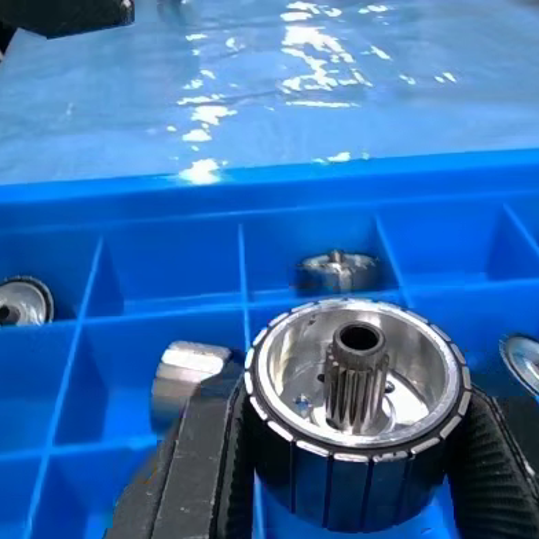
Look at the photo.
Prompt: The shiny roller — how wide is it in reality?
Response: 3.1 cm

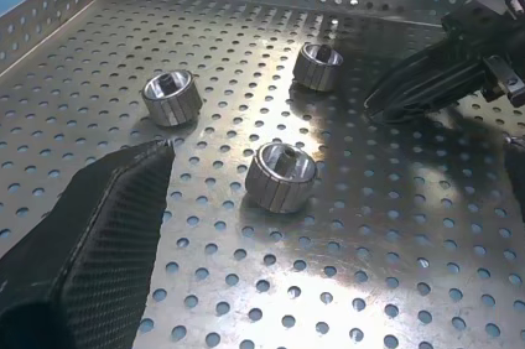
Prompt: The rollers — how wide is it in reality?
Response: 3.5 cm

